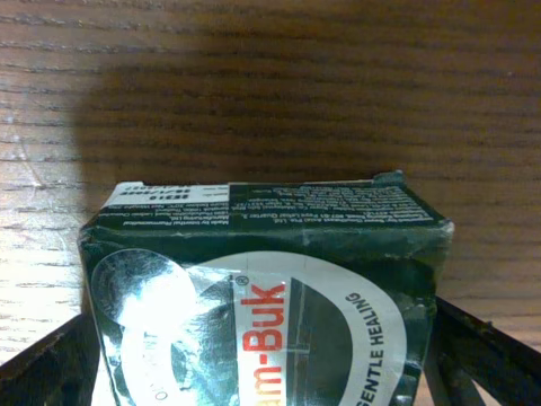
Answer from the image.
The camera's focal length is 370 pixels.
Q1. Next target the green ointment box at (263, 281): what gripper-frame move gets the fingertips there?
A1. right by 0.2 inches, up by 1.3 inches, back by 0.9 inches

